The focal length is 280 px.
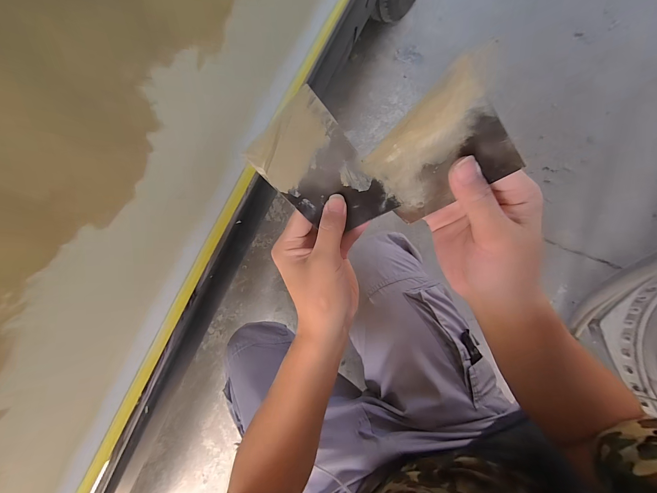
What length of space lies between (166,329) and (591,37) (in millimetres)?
1467

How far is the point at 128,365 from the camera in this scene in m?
0.346

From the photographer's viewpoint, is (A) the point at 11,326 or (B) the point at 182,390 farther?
(B) the point at 182,390

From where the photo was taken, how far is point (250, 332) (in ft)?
2.085

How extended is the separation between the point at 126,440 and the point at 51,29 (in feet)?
1.455

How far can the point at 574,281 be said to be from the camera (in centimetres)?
75.6

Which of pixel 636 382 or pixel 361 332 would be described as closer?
pixel 361 332

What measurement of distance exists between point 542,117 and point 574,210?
30.9cm

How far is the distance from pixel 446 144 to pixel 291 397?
0.259 m

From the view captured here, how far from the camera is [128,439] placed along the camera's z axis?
0.367 m

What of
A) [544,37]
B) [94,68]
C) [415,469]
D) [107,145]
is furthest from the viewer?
[544,37]

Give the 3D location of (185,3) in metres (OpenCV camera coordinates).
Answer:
(-0.113, -0.193, 0.221)

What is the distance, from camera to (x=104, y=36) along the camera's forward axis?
0.179 metres

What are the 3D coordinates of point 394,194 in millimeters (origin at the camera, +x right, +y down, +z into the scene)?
(60, -47, 252)

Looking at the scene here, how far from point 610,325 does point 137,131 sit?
0.949 m

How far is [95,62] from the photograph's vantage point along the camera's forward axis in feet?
0.585

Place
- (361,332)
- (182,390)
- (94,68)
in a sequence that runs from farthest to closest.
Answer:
(182,390), (361,332), (94,68)

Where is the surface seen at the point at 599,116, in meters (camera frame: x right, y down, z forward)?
(0.796, -0.382, 0.819)

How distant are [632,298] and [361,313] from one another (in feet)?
2.216

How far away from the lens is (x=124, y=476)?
0.379 metres

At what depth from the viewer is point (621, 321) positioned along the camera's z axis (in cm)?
63.9

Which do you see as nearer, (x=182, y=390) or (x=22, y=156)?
(x=22, y=156)

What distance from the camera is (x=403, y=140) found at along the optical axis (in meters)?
0.202
